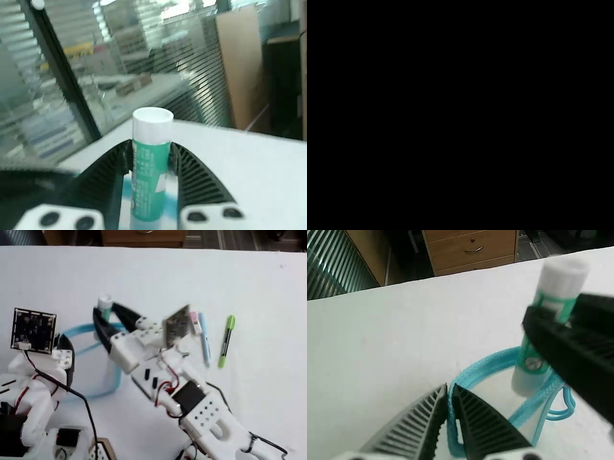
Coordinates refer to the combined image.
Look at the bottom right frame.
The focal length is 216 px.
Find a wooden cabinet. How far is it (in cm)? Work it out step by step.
Position in the image: (470, 246)
Opposite edges: (428, 253), (516, 253)
Size in pixels = 516 − 428 = 88 px
Physical size ≈ 49.4 cm
Depth = focal length × physical size / size in pixels = 216 × 49.4 / 88 = 121.3 cm
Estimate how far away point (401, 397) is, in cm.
33.3
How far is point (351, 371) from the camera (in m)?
0.367
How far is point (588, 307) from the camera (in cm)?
10.3
